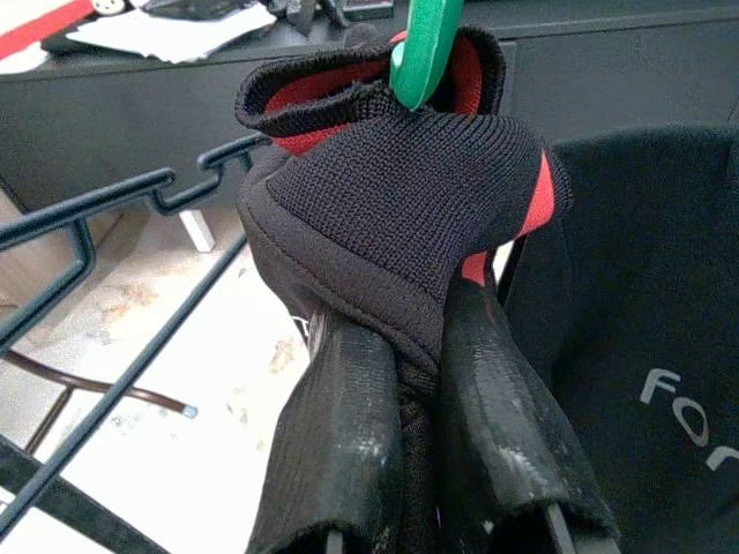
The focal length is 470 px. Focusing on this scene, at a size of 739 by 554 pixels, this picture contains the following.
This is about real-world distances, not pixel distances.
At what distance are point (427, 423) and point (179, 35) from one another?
0.93 meters

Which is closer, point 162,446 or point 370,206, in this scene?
point 370,206

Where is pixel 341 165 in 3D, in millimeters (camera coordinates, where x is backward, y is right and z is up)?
(-72, -5, 17)

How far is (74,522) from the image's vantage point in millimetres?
317

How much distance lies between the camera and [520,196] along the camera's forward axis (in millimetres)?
82

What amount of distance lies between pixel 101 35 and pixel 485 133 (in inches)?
41.05

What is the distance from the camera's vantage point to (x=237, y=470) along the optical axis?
835 millimetres

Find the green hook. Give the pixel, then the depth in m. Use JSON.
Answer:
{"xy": [424, 47], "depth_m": 0.068}

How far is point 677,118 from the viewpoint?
2.587 ft

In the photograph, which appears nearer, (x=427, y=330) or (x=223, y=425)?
(x=427, y=330)

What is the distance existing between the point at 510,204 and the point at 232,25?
88.2cm

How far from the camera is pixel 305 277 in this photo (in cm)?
7.3

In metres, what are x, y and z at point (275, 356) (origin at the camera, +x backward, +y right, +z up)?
(-1.005, -0.211, -0.171)

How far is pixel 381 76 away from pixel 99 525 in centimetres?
39.1

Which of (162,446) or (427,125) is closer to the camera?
(427,125)

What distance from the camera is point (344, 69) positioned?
81 mm

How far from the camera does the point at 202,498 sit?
2.644 feet

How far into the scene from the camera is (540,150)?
0.09m
